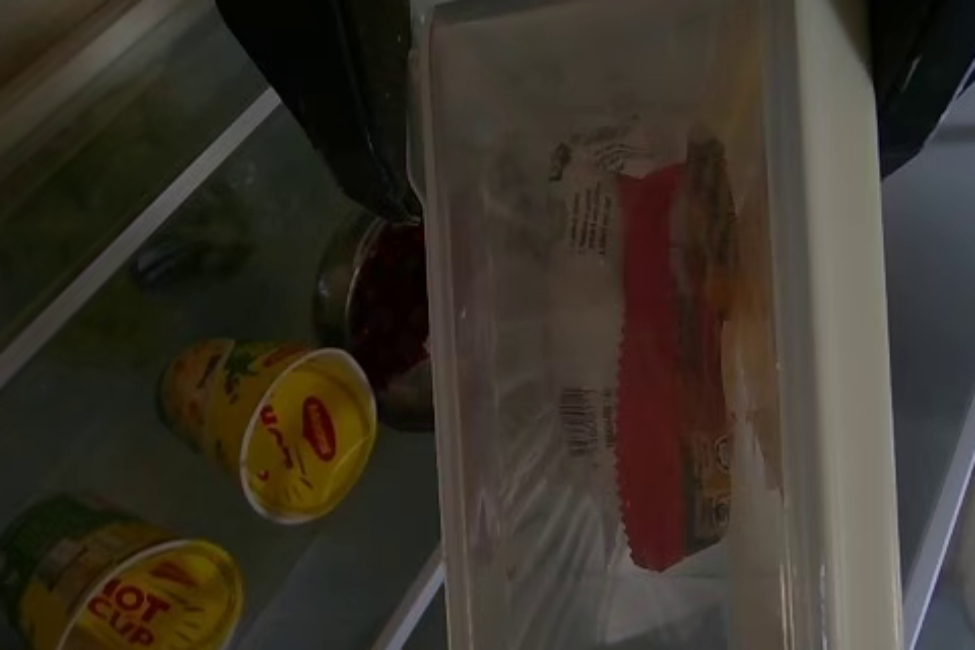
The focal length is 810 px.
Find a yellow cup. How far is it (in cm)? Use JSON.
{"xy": [281, 415], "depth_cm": 45.8}
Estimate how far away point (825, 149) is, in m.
0.077
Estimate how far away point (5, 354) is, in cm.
41.4
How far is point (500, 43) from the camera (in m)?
0.107
